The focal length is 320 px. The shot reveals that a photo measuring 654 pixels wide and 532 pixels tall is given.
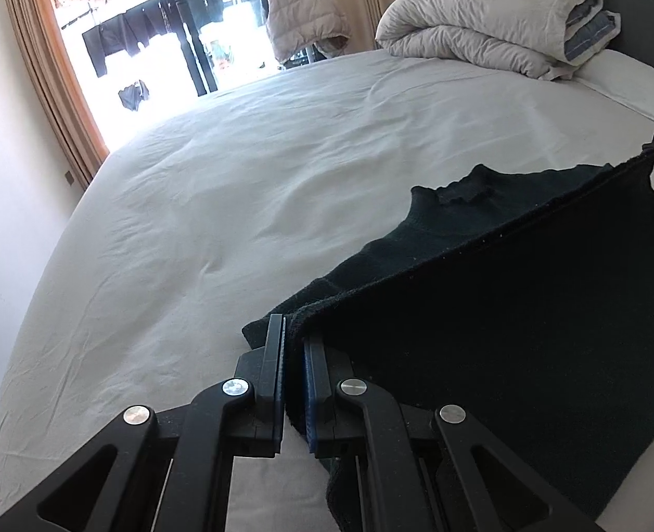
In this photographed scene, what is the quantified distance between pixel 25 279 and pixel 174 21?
202.4 centimetres

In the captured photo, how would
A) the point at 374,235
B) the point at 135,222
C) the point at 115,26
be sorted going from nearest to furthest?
the point at 374,235 < the point at 135,222 < the point at 115,26

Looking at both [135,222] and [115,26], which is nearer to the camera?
[135,222]

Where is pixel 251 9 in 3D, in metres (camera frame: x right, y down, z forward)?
(-0.664, -2.444, 2.308)

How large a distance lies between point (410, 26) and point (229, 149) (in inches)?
43.32

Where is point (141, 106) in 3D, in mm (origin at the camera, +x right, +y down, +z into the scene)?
(-2006, -1739, 2798)

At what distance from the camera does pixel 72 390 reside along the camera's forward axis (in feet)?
0.81

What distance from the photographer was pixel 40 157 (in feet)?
4.35

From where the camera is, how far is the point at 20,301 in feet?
3.11

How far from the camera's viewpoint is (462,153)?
473 mm

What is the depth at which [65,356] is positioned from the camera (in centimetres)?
28.1

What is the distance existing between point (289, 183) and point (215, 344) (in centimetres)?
28.5

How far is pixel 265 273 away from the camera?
342 mm

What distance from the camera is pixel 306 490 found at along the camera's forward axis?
0.608 ft

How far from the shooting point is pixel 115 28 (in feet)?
7.01

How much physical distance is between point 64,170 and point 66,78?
2.157 feet

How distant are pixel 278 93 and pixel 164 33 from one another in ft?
9.03

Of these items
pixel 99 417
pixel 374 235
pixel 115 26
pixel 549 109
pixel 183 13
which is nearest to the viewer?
pixel 99 417

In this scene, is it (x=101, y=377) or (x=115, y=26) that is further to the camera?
(x=115, y=26)

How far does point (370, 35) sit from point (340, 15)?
1.076 feet

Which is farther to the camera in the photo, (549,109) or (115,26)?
(115,26)

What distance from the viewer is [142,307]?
0.33 m

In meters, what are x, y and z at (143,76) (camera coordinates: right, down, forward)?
(-1.943, -2.034, 2.630)
